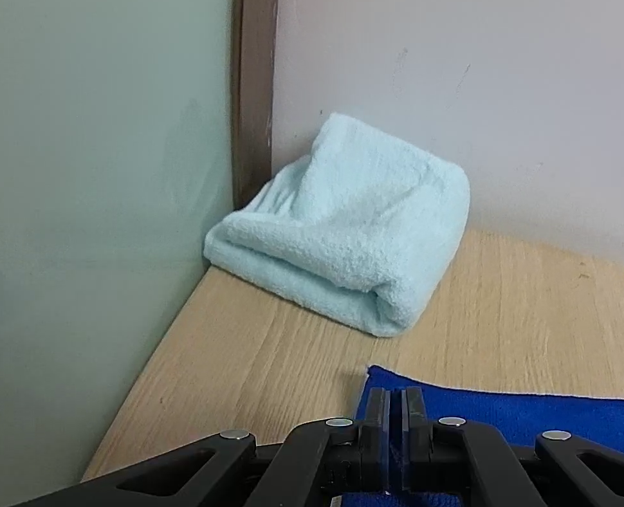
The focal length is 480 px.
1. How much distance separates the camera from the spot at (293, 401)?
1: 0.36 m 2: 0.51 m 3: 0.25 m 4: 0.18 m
3: 0.25 m
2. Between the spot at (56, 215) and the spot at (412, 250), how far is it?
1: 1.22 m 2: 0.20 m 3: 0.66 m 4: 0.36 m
2: 0.20 m
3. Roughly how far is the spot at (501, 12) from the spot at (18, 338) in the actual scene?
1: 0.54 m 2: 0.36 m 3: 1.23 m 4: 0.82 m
2: 0.36 m
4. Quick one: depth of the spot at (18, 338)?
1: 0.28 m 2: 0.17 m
2: 0.17 m
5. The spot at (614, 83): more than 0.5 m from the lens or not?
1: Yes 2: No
2: No
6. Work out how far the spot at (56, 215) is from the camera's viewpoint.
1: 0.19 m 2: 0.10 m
1: 0.19 m
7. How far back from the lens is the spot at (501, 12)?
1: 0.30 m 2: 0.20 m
1: 0.30 m
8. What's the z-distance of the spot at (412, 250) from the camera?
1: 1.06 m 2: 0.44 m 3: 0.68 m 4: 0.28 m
4: 0.28 m
